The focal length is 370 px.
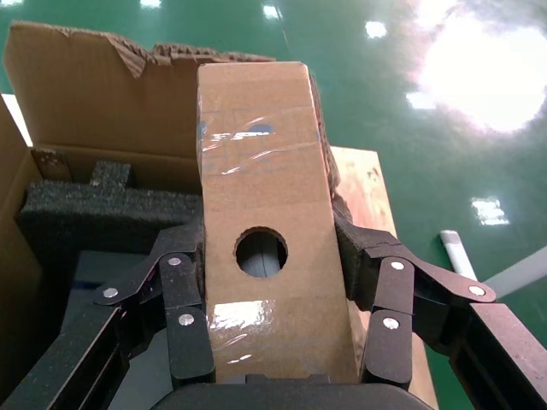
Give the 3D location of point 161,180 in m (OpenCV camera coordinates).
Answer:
(-0.144, -0.031, 0.467)

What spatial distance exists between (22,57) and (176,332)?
359 millimetres

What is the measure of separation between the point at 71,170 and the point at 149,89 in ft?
0.527

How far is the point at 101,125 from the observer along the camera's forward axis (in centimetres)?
39.5

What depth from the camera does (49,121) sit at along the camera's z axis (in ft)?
1.253

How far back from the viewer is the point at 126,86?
0.362 metres

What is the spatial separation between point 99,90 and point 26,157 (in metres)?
0.118

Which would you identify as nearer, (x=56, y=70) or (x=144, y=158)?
(x=56, y=70)

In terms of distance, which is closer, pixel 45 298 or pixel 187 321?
pixel 187 321

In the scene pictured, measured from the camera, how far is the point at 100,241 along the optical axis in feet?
1.347

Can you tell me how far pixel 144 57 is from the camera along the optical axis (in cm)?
34.0

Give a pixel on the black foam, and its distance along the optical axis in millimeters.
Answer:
[94, 213], 380 millimeters

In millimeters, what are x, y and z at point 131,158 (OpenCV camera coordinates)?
(-171, -56, 434)

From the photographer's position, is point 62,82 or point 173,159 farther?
point 173,159

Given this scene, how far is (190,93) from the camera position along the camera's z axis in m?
0.375

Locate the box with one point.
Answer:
(264,213)

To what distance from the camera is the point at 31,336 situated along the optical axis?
41.6 cm

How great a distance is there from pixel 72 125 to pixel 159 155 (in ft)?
0.325

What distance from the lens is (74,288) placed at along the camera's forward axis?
41.2 cm
